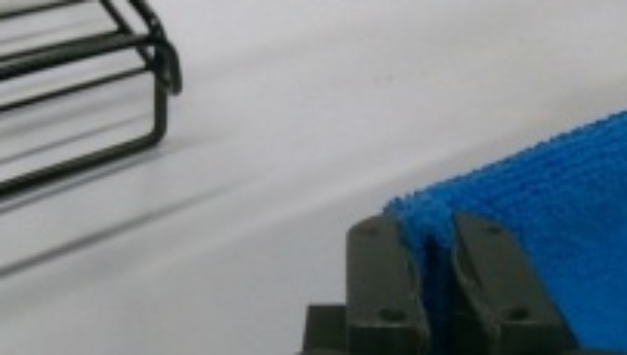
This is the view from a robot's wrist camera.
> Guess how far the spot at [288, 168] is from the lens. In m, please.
0.224 m
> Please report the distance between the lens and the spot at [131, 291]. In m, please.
0.184 m
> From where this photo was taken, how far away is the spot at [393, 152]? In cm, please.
23.6 cm
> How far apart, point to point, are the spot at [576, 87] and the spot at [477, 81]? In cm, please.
4.5 cm
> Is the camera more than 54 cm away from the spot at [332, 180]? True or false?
false
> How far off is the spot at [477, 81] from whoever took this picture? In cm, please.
27.3 cm
